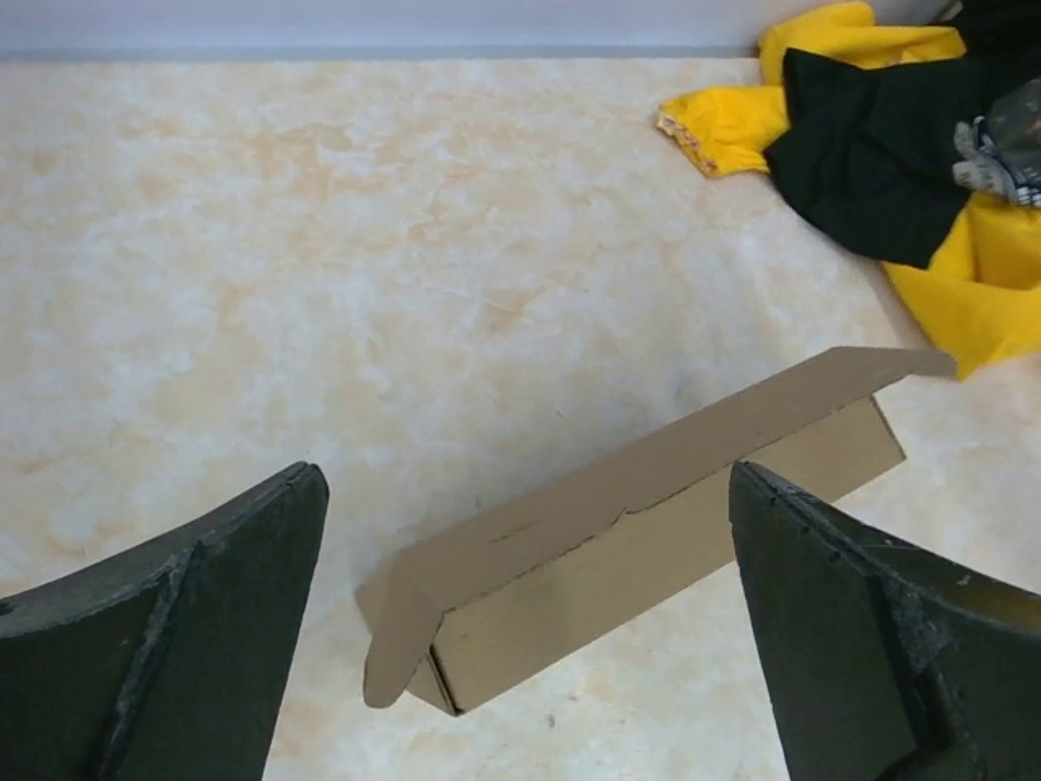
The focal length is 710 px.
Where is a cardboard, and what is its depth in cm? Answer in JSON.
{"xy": [492, 597], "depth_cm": 26.6}
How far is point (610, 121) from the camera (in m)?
0.65
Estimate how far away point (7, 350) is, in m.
0.43
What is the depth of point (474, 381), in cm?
51.1
